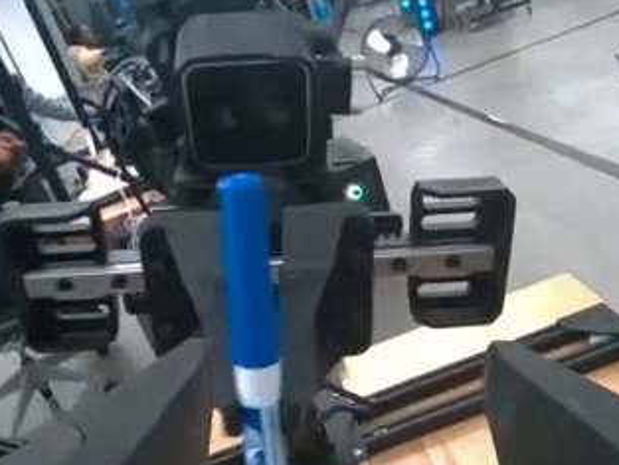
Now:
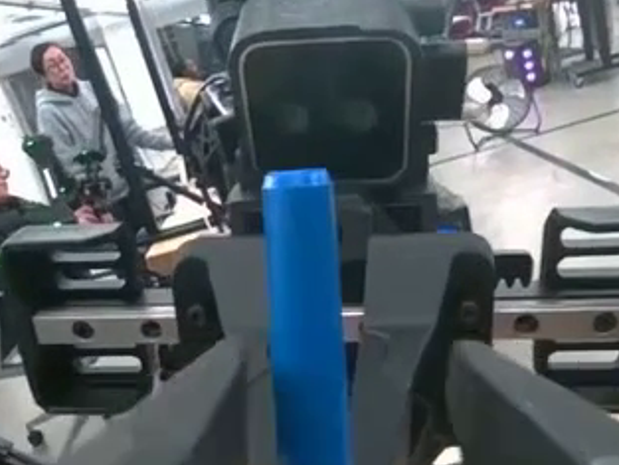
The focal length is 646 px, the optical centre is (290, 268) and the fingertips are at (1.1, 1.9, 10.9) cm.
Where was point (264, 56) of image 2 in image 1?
[199, 74]
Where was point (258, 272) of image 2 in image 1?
[205, 235]
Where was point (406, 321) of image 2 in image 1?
[312, 266]
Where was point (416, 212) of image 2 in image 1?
[317, 187]
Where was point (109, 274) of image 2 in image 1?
[82, 240]
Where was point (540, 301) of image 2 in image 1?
[408, 248]
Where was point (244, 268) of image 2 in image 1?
[192, 231]
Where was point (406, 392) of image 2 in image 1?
[313, 314]
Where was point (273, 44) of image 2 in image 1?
[206, 65]
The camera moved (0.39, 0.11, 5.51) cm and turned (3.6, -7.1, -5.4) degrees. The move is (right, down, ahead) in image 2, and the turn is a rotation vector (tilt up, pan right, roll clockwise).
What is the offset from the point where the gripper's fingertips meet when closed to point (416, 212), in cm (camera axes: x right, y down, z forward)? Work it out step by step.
Same point in image 1: (317, 187)
Lens distortion: small, but the parallax is too slight for a reliable depth
Depth by eye ≈ 20.4 cm
Right of the camera = (x - centre x) × depth / focal length = (416 - 290) × 20.4 / 646 = 4.0 cm
Down from the camera = (y - centre y) × depth / focal length = (212 - 268) × 20.4 / 646 = -1.8 cm
Offset = (right, down, depth) - fingertips = (4.0, -1.8, 20.4) - (1.1, 1.9, 10.9) = (2.9, -3.7, 9.5) cm
Would the fingertips close on that exact spot? no
